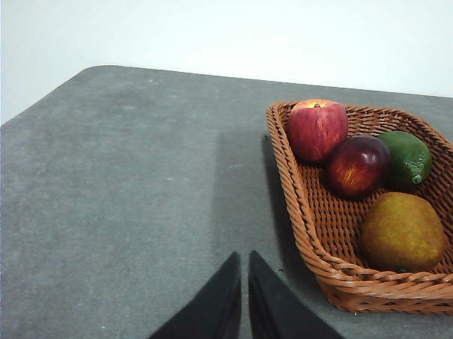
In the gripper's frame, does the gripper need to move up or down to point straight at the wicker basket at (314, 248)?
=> down
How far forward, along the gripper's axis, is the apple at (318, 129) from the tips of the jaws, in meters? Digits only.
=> 0.257
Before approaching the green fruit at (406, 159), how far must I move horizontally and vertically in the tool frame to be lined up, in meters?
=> right by 0.162; down by 0.030
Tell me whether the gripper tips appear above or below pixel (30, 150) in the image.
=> below
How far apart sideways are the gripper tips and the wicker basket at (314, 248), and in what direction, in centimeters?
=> right by 4.3
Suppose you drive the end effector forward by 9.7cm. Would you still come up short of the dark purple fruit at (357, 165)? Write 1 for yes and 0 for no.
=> 1
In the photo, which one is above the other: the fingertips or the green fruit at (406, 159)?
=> the green fruit at (406, 159)
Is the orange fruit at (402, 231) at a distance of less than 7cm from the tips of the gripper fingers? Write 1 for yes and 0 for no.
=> 0
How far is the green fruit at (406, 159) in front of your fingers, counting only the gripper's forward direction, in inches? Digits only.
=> 8.9
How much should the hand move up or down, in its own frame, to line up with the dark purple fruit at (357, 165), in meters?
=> down by 0.030
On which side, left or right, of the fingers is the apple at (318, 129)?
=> right
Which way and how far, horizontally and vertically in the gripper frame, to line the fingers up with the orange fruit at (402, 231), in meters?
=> right by 0.114; down by 0.052
